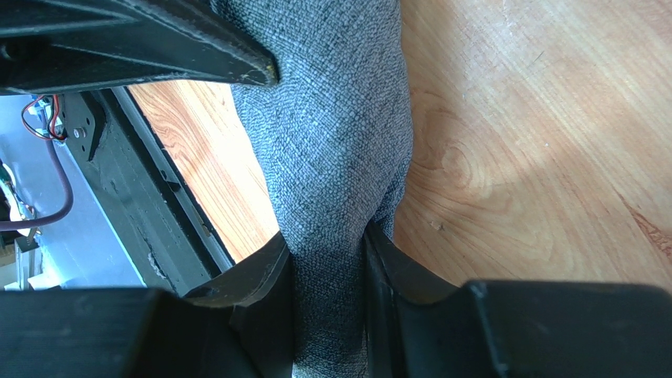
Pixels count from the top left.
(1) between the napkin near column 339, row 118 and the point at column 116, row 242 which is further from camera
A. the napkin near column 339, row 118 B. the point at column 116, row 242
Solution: B. the point at column 116, row 242
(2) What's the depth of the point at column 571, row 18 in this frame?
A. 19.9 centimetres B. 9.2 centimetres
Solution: B. 9.2 centimetres
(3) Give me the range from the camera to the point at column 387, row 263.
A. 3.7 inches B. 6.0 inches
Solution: A. 3.7 inches
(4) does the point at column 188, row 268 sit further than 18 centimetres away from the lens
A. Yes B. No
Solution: A. Yes
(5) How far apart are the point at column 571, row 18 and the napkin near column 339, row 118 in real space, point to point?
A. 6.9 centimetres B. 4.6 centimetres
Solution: A. 6.9 centimetres
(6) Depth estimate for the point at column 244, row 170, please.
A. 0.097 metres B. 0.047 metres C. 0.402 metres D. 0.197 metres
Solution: D. 0.197 metres
